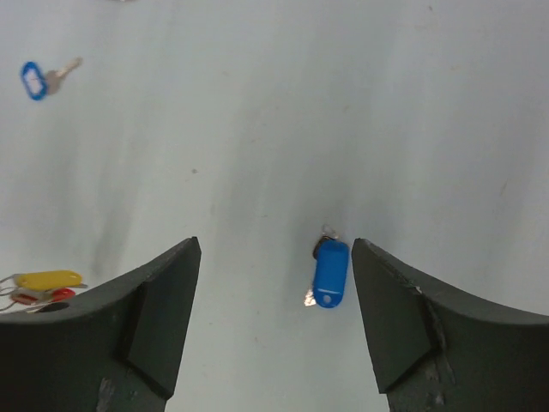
Q1. Would a 0.1m advance of the TCP along its approach vector fall short of the blue tag at pixel [33, 79]? Answer yes or no.
A1. Yes.

Q2. How far does the TCP still need to travel forward to reach the level of the silver key at pixel [54, 76]? Tell me briefly.
A2. The silver key at pixel [54, 76]: 0.239m.

Q3. The blue tag at pixel [33, 79] sits on which side of the fingers, left or right? Tell me briefly.
A3. The blue tag at pixel [33, 79]? left.

Q4. How far do I need to slide sideways to line up with the silver key at pixel [54, 76]? Tell me briefly.
A4. Roughly 0.230m left for the silver key at pixel [54, 76].

